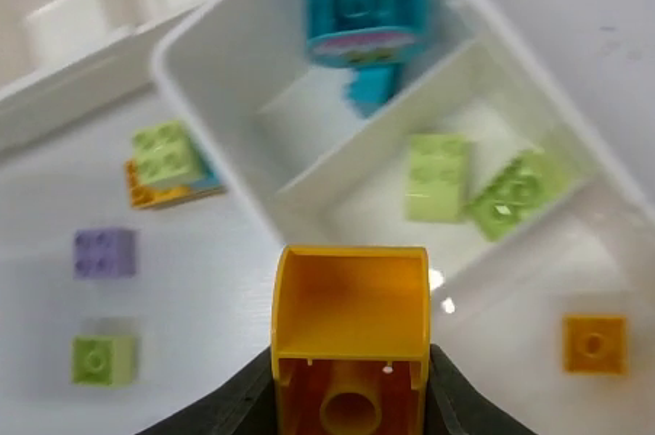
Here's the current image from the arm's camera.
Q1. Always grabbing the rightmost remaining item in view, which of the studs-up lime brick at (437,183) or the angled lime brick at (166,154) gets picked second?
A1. the angled lime brick

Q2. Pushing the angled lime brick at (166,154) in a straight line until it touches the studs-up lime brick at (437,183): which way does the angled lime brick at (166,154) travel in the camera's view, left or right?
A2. right

